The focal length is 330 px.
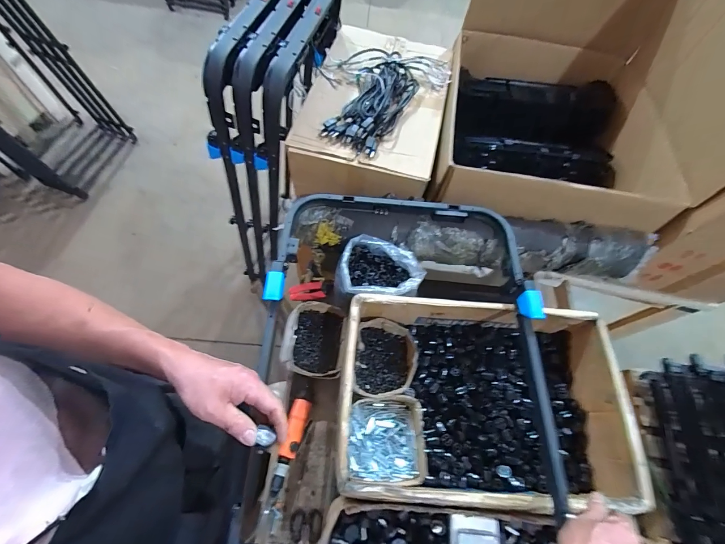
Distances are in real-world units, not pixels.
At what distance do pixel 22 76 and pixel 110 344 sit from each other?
2.39 m

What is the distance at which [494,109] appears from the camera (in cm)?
101.8

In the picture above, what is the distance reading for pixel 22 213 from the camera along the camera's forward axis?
1.67m

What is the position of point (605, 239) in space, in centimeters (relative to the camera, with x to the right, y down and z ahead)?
(57.3, -7.7, 77.4)

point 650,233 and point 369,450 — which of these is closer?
point 369,450

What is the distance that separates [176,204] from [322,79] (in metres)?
1.33

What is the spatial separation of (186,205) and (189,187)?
0.384ft

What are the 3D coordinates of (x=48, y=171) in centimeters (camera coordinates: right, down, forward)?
(-159.2, -51.0, 165.9)

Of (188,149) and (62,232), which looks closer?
(62,232)

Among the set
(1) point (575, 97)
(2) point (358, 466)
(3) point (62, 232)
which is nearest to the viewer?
(2) point (358, 466)

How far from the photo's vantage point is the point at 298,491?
2.308 feet

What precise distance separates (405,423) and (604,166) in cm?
88.4

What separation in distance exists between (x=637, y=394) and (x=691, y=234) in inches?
42.76

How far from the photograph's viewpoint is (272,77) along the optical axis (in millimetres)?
732

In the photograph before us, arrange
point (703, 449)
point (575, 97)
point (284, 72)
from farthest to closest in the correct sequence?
point (703, 449) → point (575, 97) → point (284, 72)

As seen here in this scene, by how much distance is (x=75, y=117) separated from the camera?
6.447ft

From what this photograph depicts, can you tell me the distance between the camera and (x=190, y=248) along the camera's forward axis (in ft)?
5.72

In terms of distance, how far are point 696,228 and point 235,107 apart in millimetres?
1061

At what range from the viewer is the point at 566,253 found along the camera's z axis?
769 mm

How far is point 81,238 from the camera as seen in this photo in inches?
65.84

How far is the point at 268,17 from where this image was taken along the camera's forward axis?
2.503 ft

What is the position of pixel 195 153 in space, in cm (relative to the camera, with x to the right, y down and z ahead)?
(-100.0, -70.6, 195.6)
